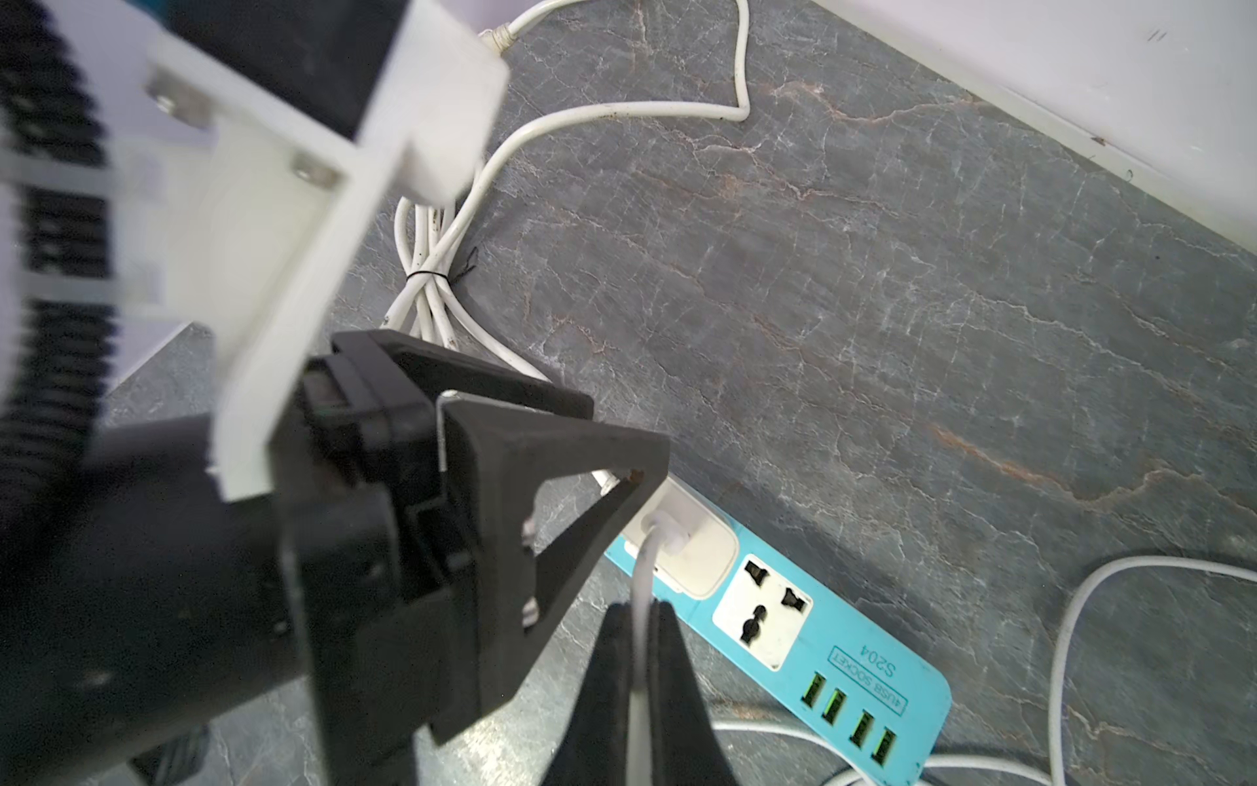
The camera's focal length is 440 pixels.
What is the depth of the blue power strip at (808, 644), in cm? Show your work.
True size ≈ 4.5 cm
Endpoints: (772, 694), (842, 600)
Size in pixels = √((842 - 772)² + (694 - 600)²) = 117 px
Depth = focal length · true size / size in pixels = 440 · 4.5 / 117 = 16.9 cm
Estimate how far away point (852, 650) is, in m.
0.18
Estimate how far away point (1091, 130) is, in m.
0.27
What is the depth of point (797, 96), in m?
0.30
